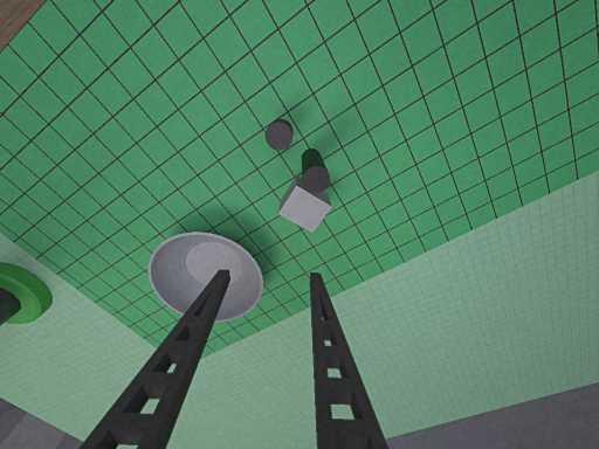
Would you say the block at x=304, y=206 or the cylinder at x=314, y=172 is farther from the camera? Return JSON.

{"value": "block"}

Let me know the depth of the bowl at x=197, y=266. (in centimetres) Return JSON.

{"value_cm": 31.8}

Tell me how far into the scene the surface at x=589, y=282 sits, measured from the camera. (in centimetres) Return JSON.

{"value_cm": 34.3}

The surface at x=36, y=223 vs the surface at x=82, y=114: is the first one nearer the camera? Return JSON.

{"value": false}

